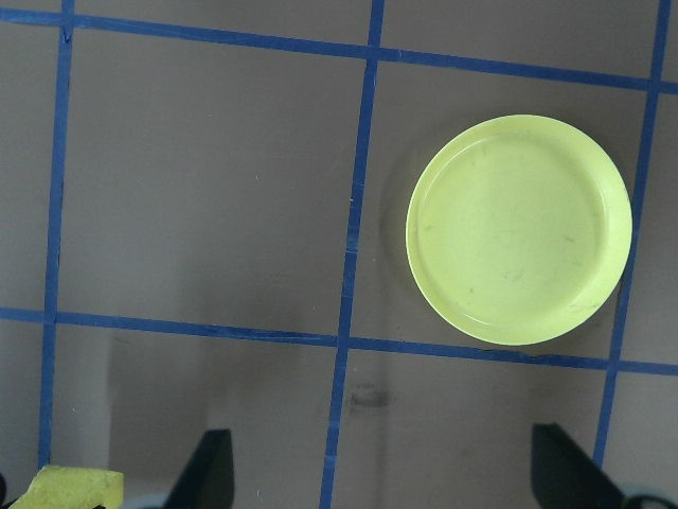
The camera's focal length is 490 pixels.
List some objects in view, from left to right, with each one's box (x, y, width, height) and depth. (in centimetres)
1. yellow sponge: [12, 466, 112, 43]; 35.6 cm
2. yellow-green plate: [406, 115, 225, 230]; 40.5 cm

